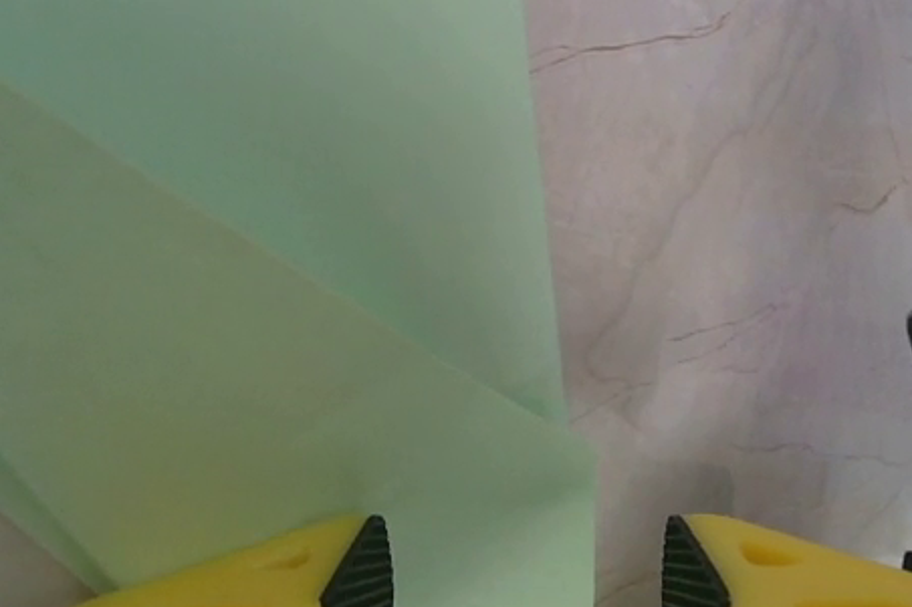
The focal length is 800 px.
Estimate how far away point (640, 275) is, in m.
0.12
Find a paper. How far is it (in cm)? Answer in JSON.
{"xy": [186, 396], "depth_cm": 7.6}
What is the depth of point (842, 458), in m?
0.18
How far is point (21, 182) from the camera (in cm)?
6.5
